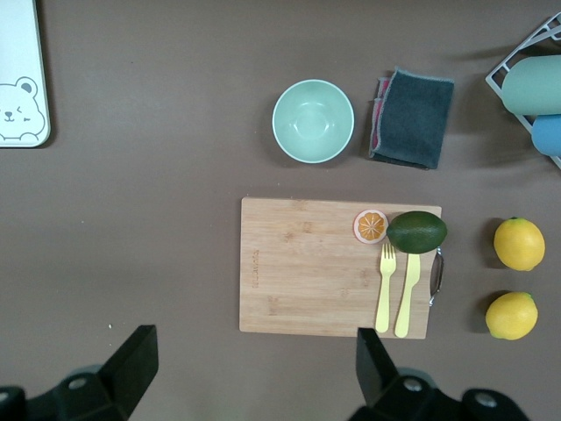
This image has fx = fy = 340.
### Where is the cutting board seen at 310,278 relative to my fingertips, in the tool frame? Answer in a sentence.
It's 6.2 cm to the right, 10.1 cm down and 40.5 cm forward in the gripper's frame.

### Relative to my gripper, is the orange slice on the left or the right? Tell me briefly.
I'm going with right.

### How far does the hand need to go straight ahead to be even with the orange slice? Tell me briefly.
Around 39.3 cm to go.

